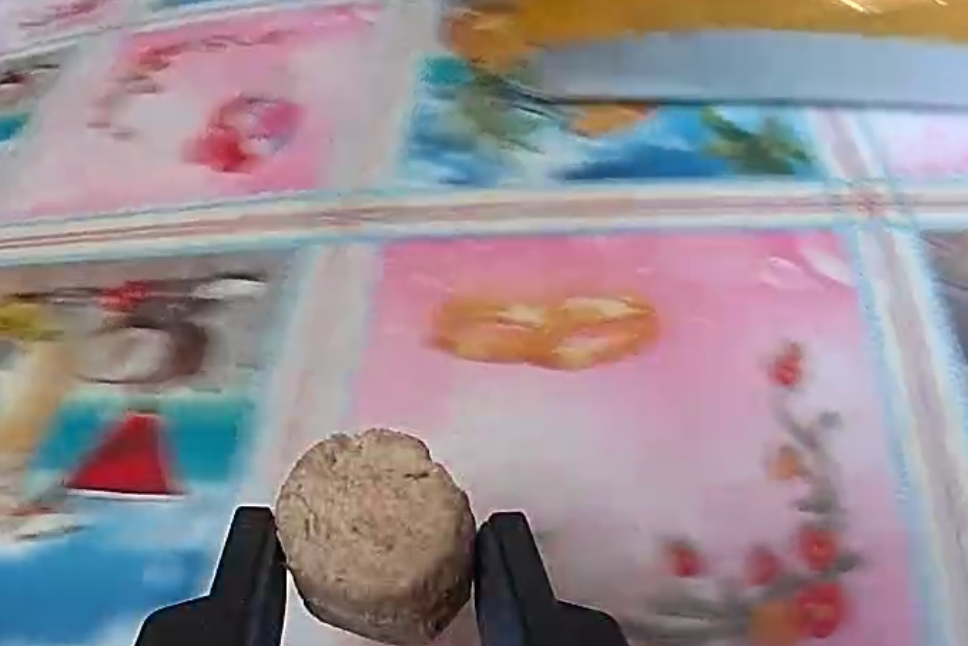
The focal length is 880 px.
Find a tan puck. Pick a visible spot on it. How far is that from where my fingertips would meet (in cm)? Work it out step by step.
Where the fingertips would meet: at (377, 547), depth ≈ 12.9 cm
Tan puck: at (375, 559), depth ≈ 10.6 cm
Ahead = object depth − fingertip depth = 10.6 − 12.9 = -2.3 cm
Right of the fingertips ≈ 0.0 cm
Down from the fingertips ≈ -0.5 cm
Distance = √(ahead² + right² + down²) = √((-2.3)² + 0.0² + (-0.5)²) = 2.4 cm
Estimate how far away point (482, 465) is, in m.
0.18
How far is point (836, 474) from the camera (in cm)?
16.2
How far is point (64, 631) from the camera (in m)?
0.17
